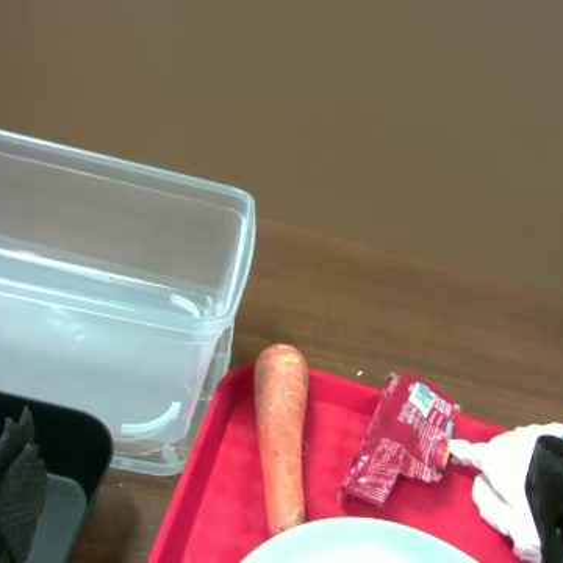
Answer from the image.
[request] To touch the carrot and then the white tissue, should the gripper travel to the right or left?
[reply] right
[request] Scrolling through this picture from its lower end, which of the carrot or the white tissue do you come across first?
[reply] the white tissue
[request] In the camera image, the white tissue is absent from which side of the carrot: right or left?
[reply] left
[request] If a scanner read this picture from top to bottom, which of the carrot or the white tissue would get scanned last?
[reply] the white tissue
